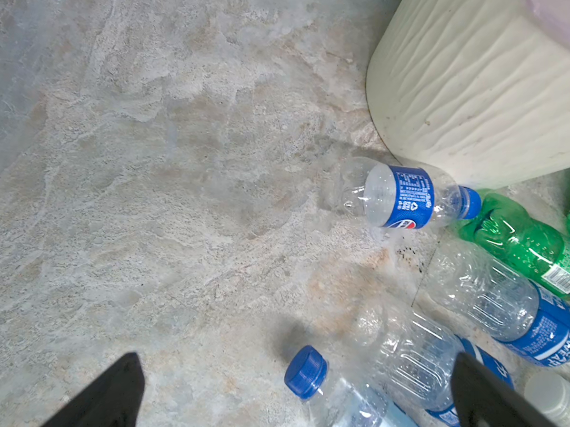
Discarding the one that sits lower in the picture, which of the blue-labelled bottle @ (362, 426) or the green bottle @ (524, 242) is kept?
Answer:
The green bottle.
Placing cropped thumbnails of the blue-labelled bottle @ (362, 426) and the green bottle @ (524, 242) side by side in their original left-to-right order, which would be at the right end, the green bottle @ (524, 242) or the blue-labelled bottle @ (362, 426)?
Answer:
The green bottle.
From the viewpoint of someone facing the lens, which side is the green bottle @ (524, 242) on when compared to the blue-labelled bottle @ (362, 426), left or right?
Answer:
Left.
